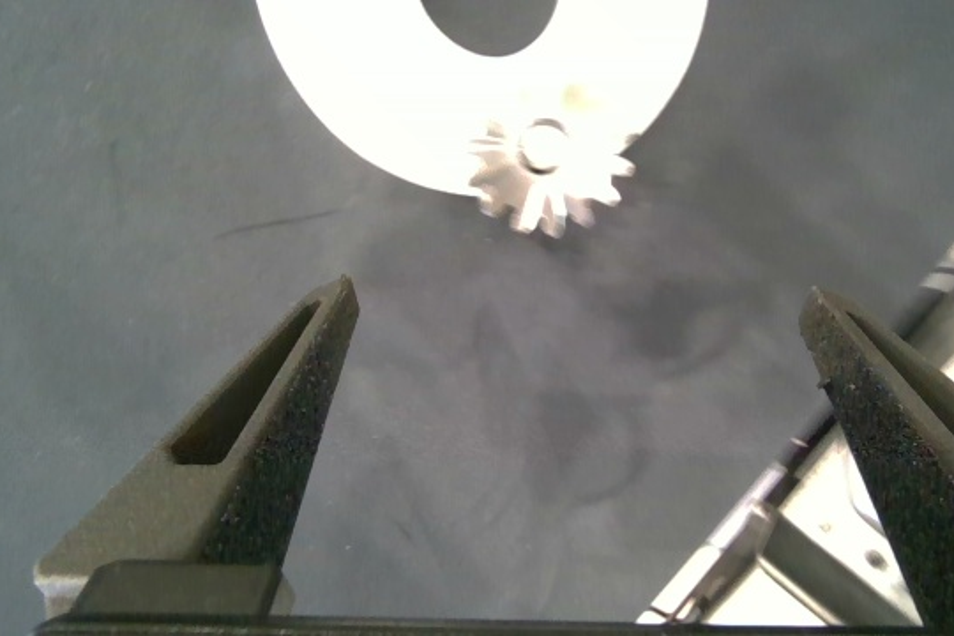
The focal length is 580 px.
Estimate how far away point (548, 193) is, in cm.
17.3
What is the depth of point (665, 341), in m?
0.237
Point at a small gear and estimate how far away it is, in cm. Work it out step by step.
Pixel: (550, 166)
Edges: (474, 177), (610, 177)
Size in the image = 610 - 474 = 136 px
Physical size: about 4.2 cm
Depth = focal length * physical size / size in the image = 580 * 4.2 / 136 = 17.9 cm
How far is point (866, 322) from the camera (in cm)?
10.8
